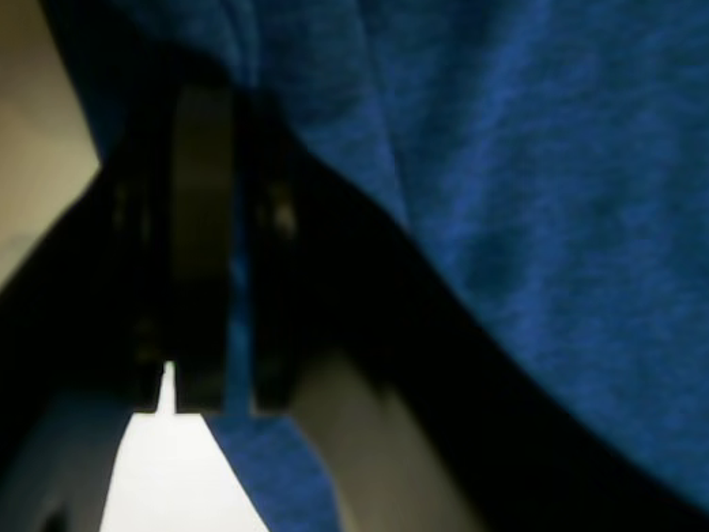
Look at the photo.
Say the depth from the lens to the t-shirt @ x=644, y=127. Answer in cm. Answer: Approximately 13.6 cm.
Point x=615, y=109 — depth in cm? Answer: Approximately 13.4 cm.
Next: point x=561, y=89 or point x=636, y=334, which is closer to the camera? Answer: Point x=561, y=89.
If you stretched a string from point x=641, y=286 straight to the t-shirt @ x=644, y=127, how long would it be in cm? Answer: Approximately 3.1 cm.
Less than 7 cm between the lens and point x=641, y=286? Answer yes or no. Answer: No.
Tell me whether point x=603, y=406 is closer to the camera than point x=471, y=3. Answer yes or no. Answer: No.
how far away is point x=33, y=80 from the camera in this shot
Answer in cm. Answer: Approximately 11.1 cm.
